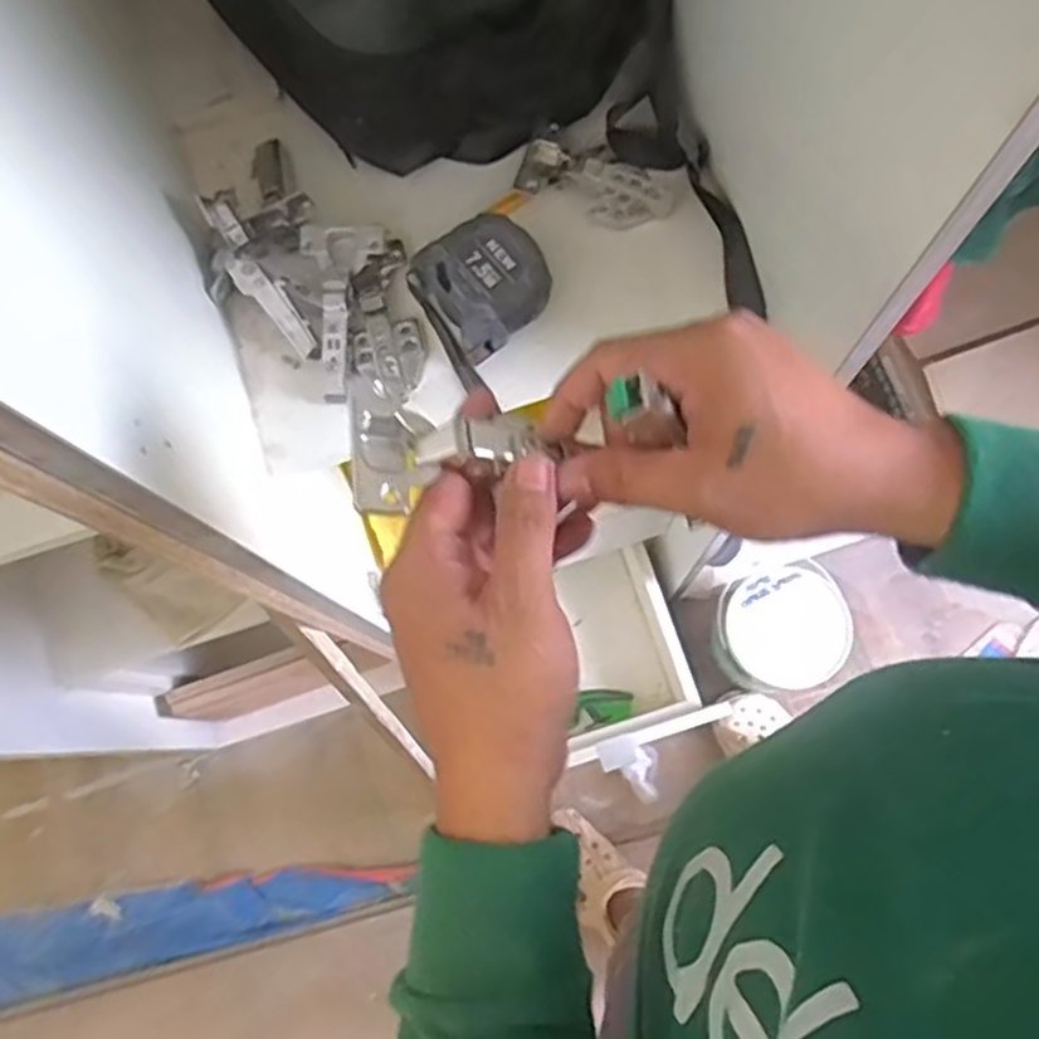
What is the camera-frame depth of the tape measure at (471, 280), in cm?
61.4
